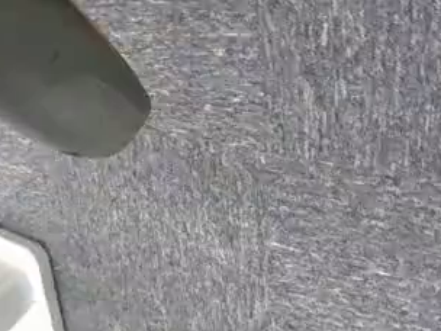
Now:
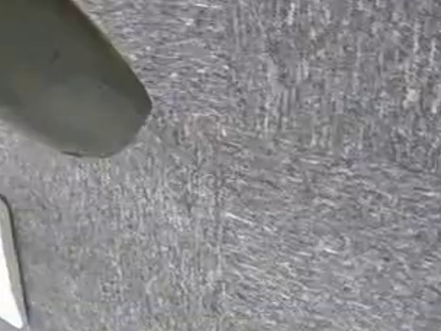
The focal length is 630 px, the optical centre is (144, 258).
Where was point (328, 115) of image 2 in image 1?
[371, 133]
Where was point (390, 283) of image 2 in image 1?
out of view
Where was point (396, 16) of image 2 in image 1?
[435, 26]
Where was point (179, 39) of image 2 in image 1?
[210, 71]
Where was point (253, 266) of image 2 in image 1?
[302, 295]
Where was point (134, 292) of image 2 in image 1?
[179, 330]
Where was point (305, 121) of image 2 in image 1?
[346, 141]
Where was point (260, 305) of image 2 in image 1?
out of view
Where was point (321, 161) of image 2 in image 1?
[366, 182]
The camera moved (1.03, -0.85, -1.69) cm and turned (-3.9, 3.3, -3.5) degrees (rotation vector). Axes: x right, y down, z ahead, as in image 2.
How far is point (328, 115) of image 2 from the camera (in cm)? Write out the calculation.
Match in image 1: (371, 133)
Lens distortion: small
Without the rotation = (371, 133) rotated by (3.9, -3.3, 3.5) degrees = (342, 104)
Parallax in x = 342 - 328 = 14 px
Pixels from centre = 342 - 144 = 198 px
Depth = (focal length · move right - pixels from centre · move ahead) / parallax = (630 · 1.03 - 198 · (-1.69)) / 14 = (648.9 - (-334.62)) / 14 = 983.52 / 14 = 70.3 cm
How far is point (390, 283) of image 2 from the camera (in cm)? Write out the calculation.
Match in image 1: out of view, so can't triangulate
Depth by eye ≈ 74.4 cm
